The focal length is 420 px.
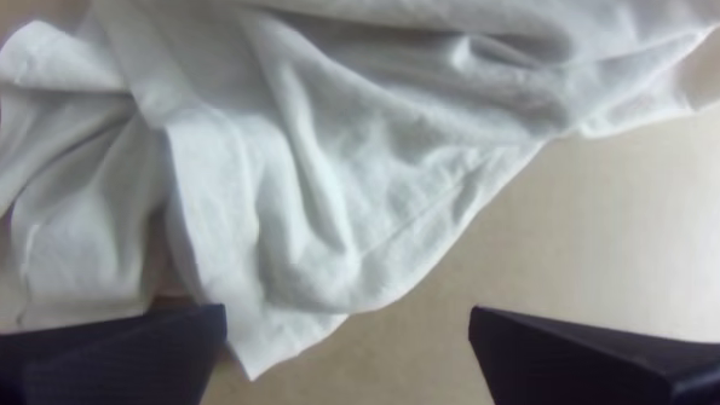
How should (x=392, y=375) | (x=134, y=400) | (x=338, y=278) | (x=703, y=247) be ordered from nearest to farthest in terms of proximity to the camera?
(x=134, y=400)
(x=338, y=278)
(x=392, y=375)
(x=703, y=247)

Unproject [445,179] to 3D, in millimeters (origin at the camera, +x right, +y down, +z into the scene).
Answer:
(29, -8, 139)

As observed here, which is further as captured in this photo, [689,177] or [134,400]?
[689,177]

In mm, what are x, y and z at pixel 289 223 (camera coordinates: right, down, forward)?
(-20, 6, 120)

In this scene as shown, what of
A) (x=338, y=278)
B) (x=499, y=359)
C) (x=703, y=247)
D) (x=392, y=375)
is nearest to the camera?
(x=499, y=359)

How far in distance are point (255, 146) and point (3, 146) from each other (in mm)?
136

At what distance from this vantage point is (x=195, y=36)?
14.3 cm

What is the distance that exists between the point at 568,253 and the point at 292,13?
0.147 metres

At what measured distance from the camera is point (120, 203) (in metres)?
0.123

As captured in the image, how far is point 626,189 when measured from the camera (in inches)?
6.87

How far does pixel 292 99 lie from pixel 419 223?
0.190 ft

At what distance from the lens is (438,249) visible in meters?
0.137

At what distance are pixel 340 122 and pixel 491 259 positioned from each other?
79 mm

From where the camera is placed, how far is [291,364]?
0.140m

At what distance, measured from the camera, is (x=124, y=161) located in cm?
12.9

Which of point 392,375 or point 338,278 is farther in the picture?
point 392,375

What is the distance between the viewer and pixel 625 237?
0.553ft

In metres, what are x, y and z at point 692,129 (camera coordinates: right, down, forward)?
(0.204, -0.045, 0.193)

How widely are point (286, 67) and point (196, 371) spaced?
99 millimetres

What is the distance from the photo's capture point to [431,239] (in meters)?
0.136

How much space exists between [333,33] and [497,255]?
105 millimetres

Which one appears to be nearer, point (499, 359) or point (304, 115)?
point (499, 359)

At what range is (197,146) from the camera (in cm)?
10.8
